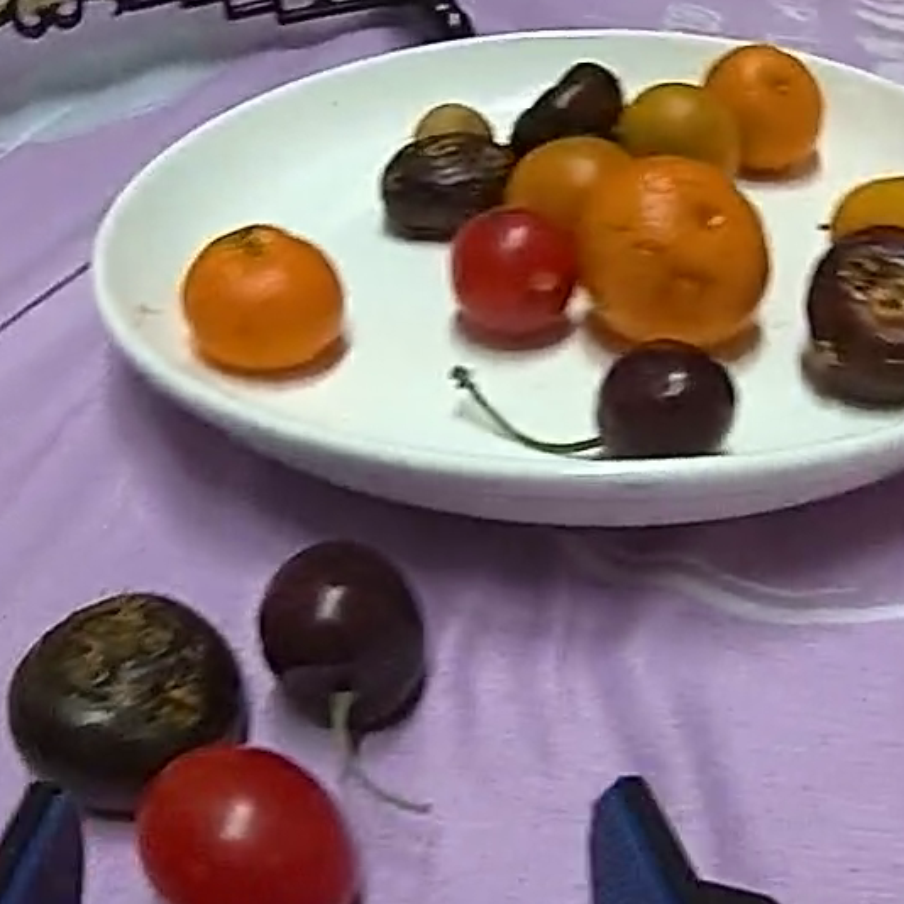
### Please state how far the red tomato @ (249, 847) has to travel left/right, up/down and forward/back, in directions relative to the camera, to get to the dark cherry @ (346, 630).
1.3 centimeters to the right; 2.8 centimeters up; 2.5 centimeters forward

### In terms of width, is the dark cherry @ (346, 630) smaller than 4 centimeters? True or false?
true

### in this photo, which way does the dark wrinkled fruit @ (126, 694) have to slide to end up at the dark cherry @ (346, 630): right or left?
right

### Relative to the photo, should the red tomato @ (249, 847) be pushed down or up so it arrives at the dark wrinkled fruit @ (126, 694)?
up

